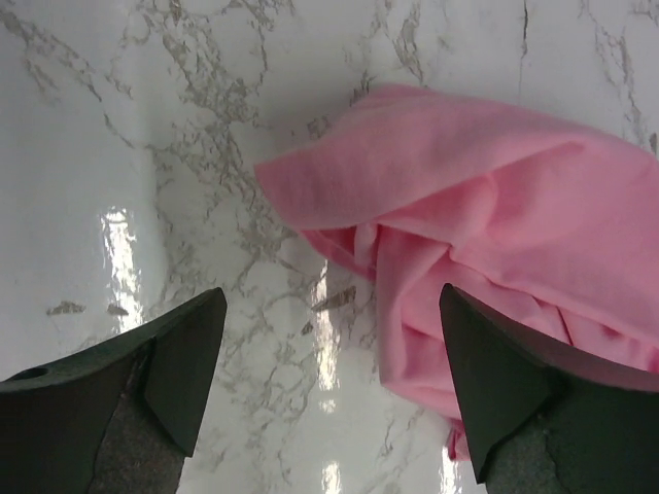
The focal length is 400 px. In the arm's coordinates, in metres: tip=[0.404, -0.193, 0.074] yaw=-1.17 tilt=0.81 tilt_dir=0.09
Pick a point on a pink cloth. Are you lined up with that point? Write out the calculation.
Pink cloth: at (525, 208)
Spot straight below the gripper: (295, 271)
Error right in the image ≈ 0.103 m
Error up in the image ≈ 0.032 m
Image right, in the arm's axes = (cos(yaw), sin(yaw)) = (cos(-1.17), sin(-1.17)) = (0.390, -0.921)
Image up, in the arm's axes = (-sin(yaw), cos(yaw)) = (0.921, 0.390)
Move = error right * image right + error up * image up = 0.103 * (0.390, -0.921) + 0.032 * (0.921, 0.390) = (0.070, -0.082) m
New position = tip + move = (0.404, -0.193) + (0.070, -0.082) = (0.474, -0.275) m
Distance to move = sqrt(0.070^2 + (-0.082)^2) = 0.108 m
Lined up (within 0.02 m)? 0.108 >= 0.02, so no
